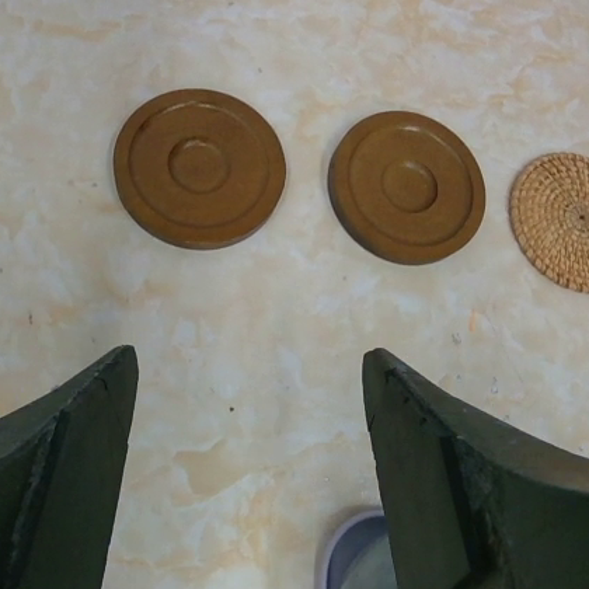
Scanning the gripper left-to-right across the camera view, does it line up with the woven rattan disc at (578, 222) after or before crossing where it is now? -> after
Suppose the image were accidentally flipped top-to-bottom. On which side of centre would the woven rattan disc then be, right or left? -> right
